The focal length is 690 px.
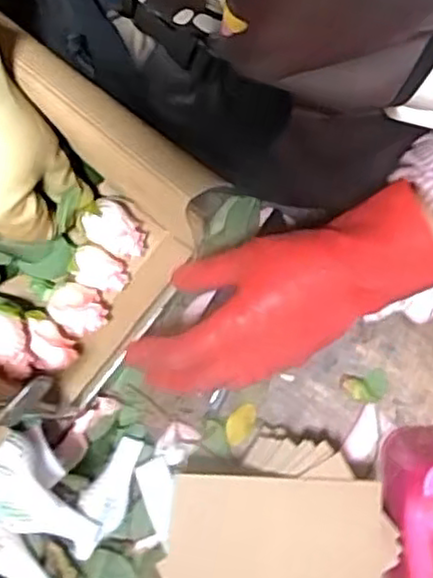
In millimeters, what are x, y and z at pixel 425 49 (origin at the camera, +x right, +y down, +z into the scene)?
(86, -99, 267)

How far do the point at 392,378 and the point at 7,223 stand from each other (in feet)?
1.005

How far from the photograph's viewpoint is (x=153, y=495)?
0.532 metres

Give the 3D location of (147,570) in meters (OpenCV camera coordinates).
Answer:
(-0.046, 0.195, 0.524)

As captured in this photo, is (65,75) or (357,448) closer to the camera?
(65,75)

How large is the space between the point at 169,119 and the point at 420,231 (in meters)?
0.172

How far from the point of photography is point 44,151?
42.1 cm

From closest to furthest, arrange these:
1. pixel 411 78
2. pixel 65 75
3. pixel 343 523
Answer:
pixel 411 78 < pixel 65 75 < pixel 343 523

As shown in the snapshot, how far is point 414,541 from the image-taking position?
461 millimetres

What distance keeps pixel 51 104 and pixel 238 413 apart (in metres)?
0.269

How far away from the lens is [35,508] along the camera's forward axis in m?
0.467

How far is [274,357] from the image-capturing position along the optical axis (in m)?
0.434

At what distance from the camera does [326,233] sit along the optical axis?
16.52 inches

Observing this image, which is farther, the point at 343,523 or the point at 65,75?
the point at 343,523

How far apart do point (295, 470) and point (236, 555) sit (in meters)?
0.066

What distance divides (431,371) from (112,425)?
0.247 meters

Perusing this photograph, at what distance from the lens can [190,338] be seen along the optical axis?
0.430 metres

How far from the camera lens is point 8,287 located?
0.497 meters

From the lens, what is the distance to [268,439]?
508 mm

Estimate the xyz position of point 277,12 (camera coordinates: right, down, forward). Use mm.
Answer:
(22, -100, 236)

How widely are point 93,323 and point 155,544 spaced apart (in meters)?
0.170

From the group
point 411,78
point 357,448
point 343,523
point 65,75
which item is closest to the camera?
point 411,78
